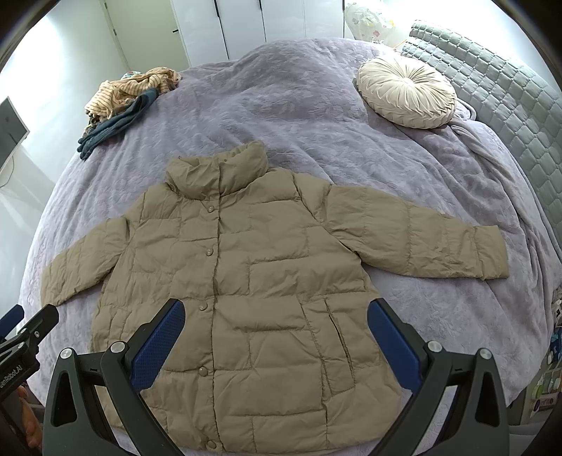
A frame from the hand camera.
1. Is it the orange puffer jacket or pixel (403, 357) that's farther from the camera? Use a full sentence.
This photo doesn't show any orange puffer jacket.
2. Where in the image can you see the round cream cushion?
(407, 93)
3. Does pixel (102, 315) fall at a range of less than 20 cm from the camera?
No.
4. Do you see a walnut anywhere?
No.
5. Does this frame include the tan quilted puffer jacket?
Yes.
